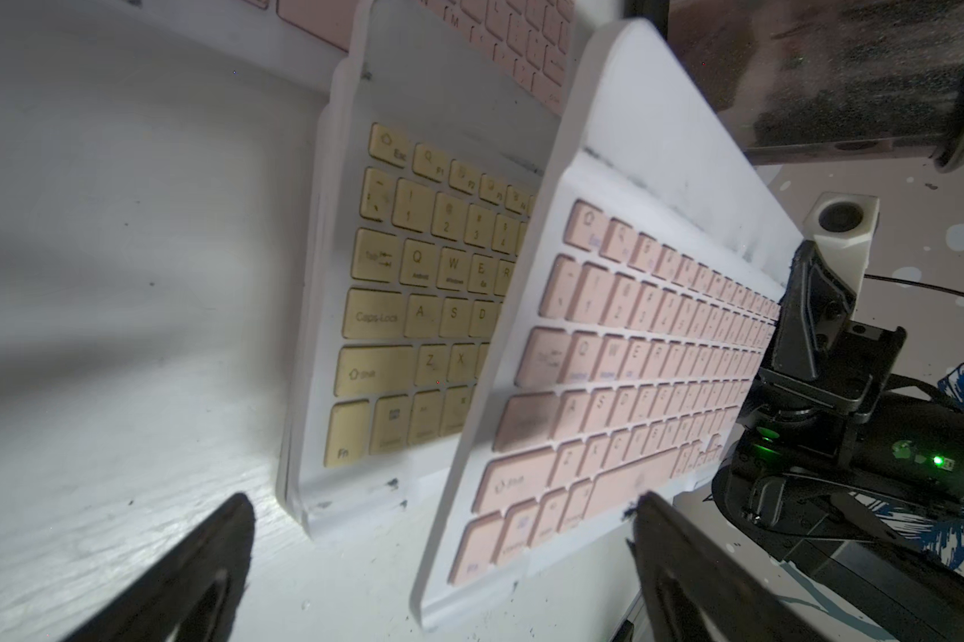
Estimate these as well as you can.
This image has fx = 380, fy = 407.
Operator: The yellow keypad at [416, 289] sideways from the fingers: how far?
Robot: left by 0.9 centimetres
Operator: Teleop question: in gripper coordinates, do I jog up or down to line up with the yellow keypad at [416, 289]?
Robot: up
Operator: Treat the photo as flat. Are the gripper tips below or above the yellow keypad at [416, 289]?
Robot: below
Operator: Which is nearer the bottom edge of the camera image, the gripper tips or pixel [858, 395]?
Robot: the gripper tips
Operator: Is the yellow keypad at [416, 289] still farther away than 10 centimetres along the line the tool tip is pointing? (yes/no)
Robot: no
